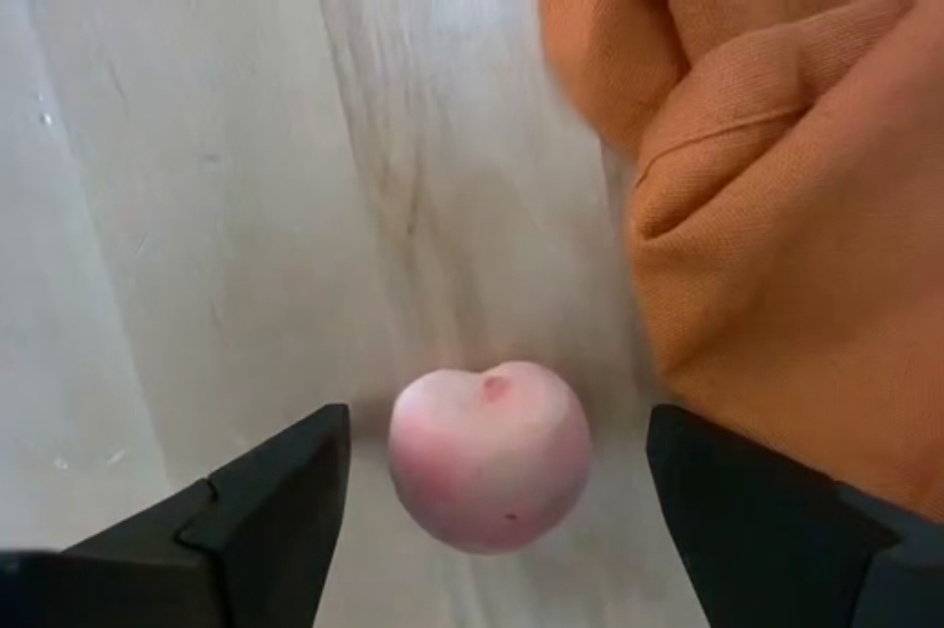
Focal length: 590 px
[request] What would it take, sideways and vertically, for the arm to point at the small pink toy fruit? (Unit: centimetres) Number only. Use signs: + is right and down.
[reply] -0.5, -1.0
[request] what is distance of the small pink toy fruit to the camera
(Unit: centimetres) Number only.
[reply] 9.3
